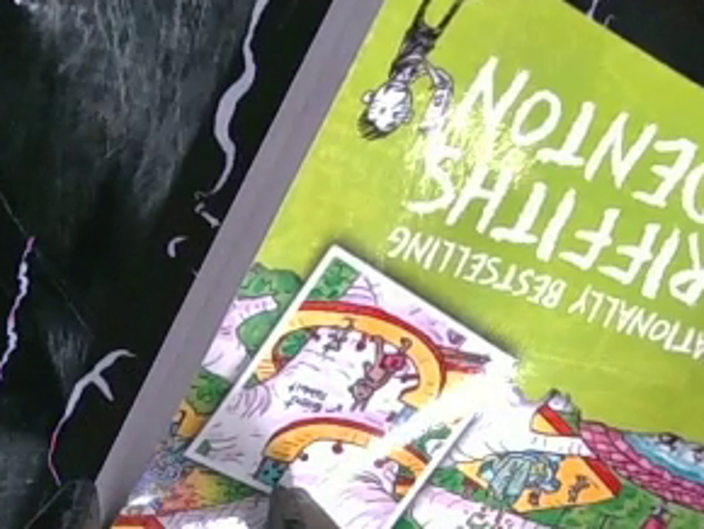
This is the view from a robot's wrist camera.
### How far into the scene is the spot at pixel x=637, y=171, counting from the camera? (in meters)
Maybe 0.150 meters.

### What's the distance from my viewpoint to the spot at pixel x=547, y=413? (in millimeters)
158 millimeters or so.

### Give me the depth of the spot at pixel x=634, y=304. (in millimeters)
157 millimeters from the camera.

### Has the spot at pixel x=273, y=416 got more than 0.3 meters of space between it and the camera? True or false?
False

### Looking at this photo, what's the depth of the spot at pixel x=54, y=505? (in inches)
About 4.9 inches from the camera.

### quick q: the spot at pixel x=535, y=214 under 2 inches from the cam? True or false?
False

